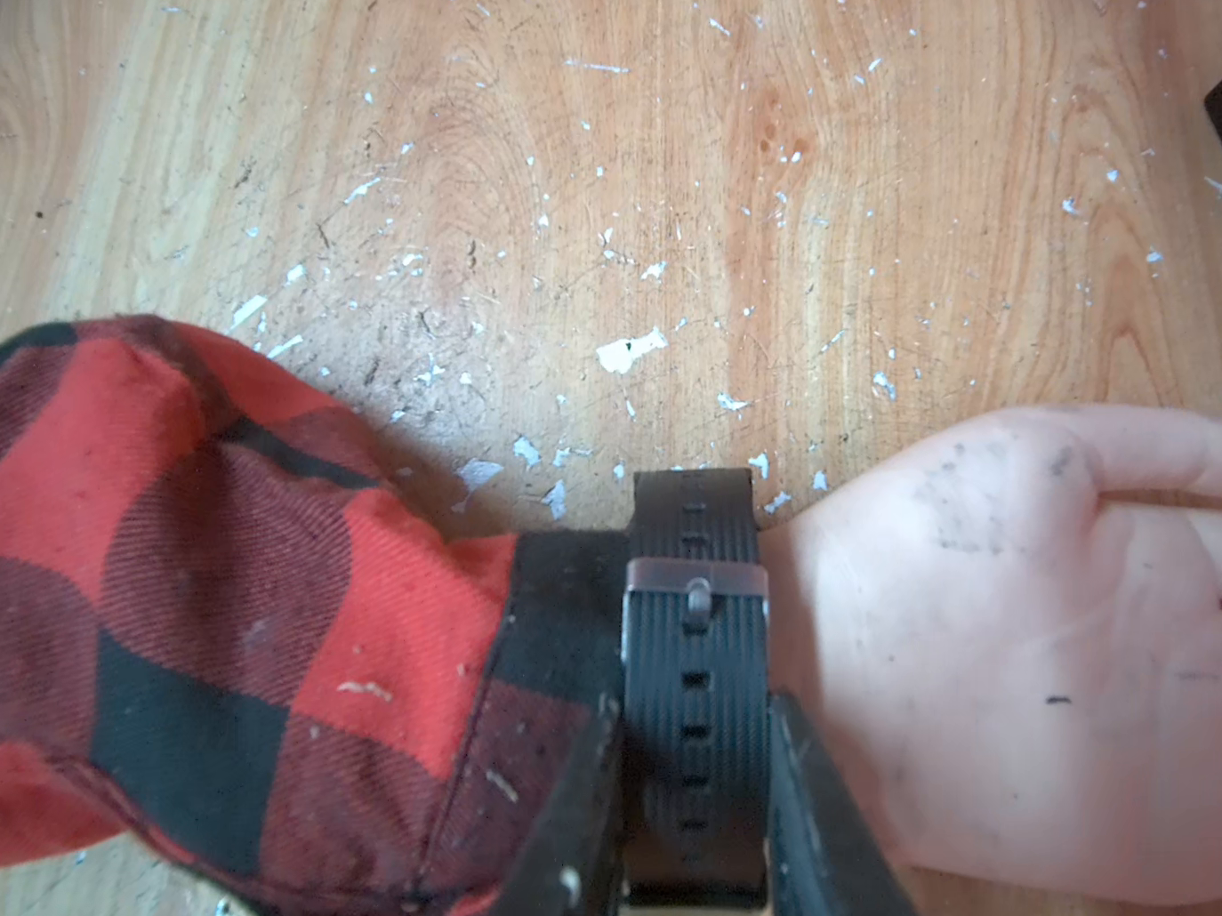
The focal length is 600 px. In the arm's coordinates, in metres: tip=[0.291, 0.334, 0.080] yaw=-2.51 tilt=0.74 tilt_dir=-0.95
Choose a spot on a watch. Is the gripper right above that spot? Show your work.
Watch: at (694, 615)
Spot straight below the gripper: (700, 730)
Offset right in the picture ≈ -0.001 m
Offset up in the picture ≈ 0.017 m
Picture right, in the arm's axes = (cos(yaw), sin(yaw)) = (cos(-2.51), sin(-2.51)) = (-0.807, -0.590)
Picture up, in the arm's axes = (-sin(yaw), cos(yaw)) = (0.590, -0.807)
Move = offset right · picture right + offset up · picture up = -0.001 · (-0.807, -0.590) + 0.017 · (0.590, -0.807) = (0.011, -0.013) m
Target = tip + move = (0.291, 0.334) + (0.011, -0.013) = (0.302, 0.321) m
Distance to move = √(0.011² + (-0.013)²) = 0.017 m
Lined up (within 0.02 m)? 0.017 < 0.02, so yes
